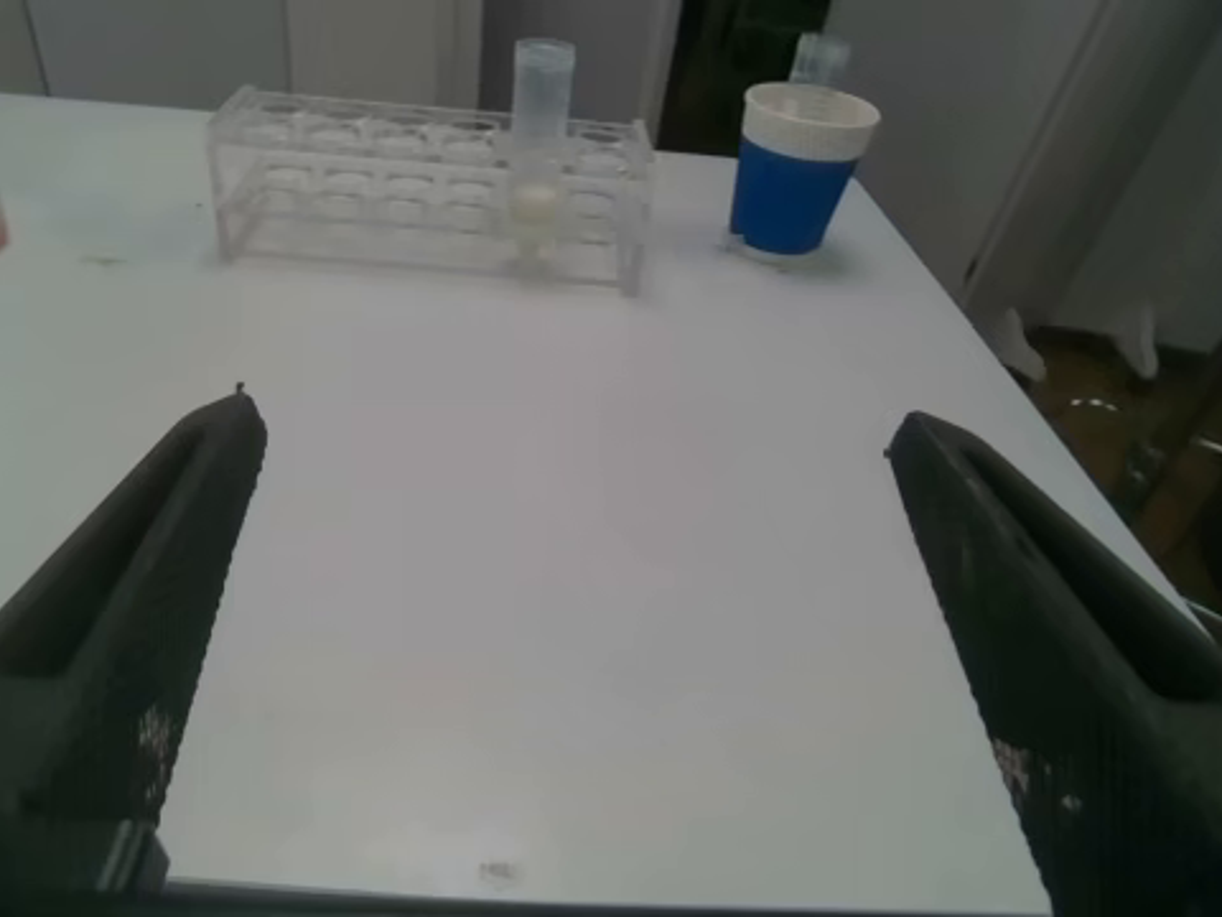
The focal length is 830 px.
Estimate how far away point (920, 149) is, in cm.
147.3
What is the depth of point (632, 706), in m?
0.265
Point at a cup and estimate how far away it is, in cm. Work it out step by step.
Location: (810, 123)
Edge pixels: (793, 254), (816, 85)
Apparent span = √((816 − 793)² + (254 − 85)²) = 171 px
True span ≈ 9.8 cm
Depth = focal length × true span / apparent span = 830 × 9.8 / 171 = 47.6 cm
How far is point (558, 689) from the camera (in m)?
0.268
